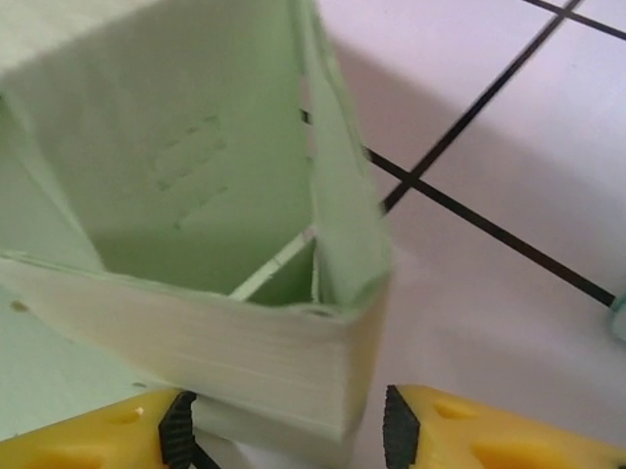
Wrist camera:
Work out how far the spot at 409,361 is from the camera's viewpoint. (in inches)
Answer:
about 5.4 inches
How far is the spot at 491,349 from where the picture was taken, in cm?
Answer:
about 13.8 centimeters
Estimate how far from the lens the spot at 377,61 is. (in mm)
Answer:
about 194 millimeters
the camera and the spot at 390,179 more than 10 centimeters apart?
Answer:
yes
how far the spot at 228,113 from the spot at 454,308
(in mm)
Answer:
about 97 millimeters
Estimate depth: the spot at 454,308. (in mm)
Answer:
about 144 millimeters
